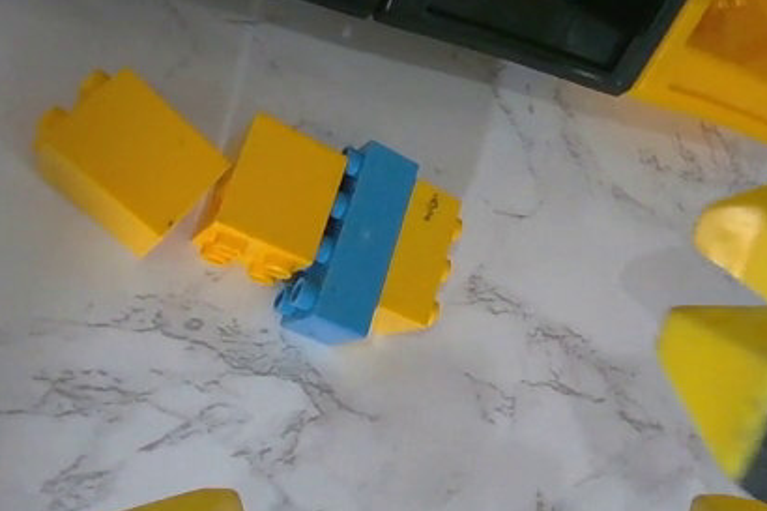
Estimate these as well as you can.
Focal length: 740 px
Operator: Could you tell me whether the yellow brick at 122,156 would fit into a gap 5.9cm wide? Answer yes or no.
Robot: Yes
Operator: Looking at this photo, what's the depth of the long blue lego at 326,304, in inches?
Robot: 9in
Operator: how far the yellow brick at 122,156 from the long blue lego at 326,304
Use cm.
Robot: 7cm
